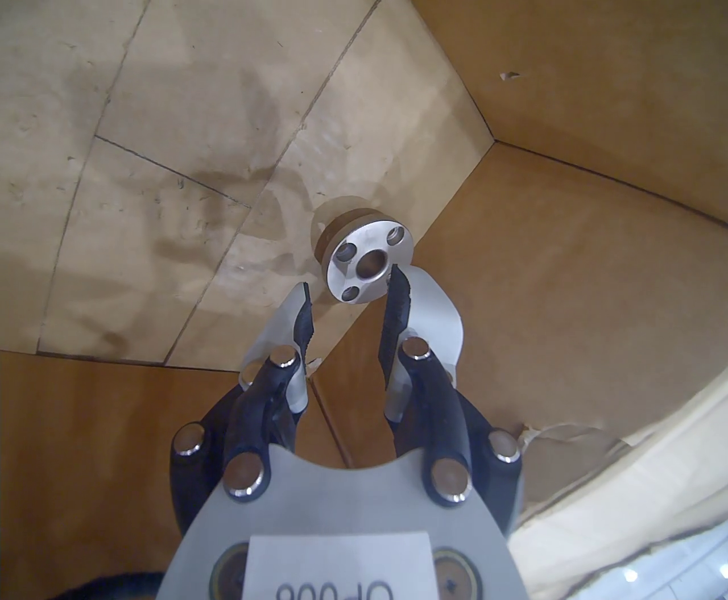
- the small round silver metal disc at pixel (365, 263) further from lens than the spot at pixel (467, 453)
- Yep.
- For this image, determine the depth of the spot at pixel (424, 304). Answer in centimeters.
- The spot at pixel (424, 304) sits about 10.2 cm away.
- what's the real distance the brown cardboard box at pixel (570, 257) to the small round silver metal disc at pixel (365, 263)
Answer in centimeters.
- About 10.4 cm, straight-line.
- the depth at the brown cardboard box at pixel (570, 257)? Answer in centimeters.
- I'd say 12.6 cm.
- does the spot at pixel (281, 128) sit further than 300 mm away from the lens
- Nope.
